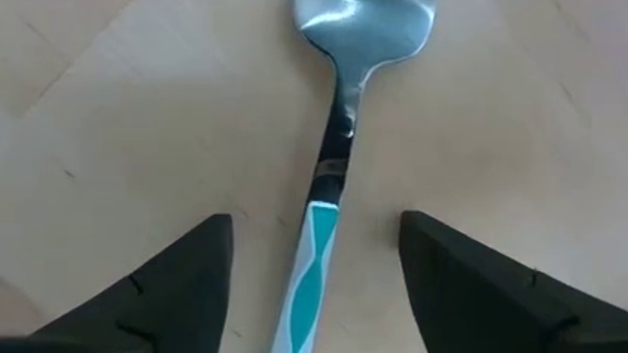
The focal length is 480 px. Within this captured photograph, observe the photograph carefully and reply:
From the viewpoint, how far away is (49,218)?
0.335 ft

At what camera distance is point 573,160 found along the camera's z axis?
0.366 feet

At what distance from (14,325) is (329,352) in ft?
0.245

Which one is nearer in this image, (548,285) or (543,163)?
(548,285)

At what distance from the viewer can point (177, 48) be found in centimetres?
9.5

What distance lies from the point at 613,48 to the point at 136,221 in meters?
0.109

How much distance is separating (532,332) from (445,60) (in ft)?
0.188

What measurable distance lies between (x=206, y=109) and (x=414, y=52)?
4.5 centimetres

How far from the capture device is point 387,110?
104 mm

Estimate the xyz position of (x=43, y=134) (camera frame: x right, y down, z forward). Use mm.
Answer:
(-57, -9, 97)

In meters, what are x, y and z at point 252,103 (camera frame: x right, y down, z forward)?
(-0.013, -0.015, 0.100)

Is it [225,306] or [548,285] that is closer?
[548,285]

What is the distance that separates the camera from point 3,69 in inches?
3.63

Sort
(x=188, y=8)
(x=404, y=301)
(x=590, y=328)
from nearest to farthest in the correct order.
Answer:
(x=590, y=328) < (x=188, y=8) < (x=404, y=301)

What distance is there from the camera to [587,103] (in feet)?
0.354

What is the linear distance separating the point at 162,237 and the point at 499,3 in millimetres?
87

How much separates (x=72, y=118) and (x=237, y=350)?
6.6 cm

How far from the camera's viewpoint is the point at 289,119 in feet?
0.335

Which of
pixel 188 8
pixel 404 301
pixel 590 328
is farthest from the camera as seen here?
pixel 404 301

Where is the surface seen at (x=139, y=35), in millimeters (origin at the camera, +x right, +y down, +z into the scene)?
(-35, -28, 94)

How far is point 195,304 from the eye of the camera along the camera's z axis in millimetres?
72

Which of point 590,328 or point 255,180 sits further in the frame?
point 255,180

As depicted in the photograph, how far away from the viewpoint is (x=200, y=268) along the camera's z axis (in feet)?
0.249
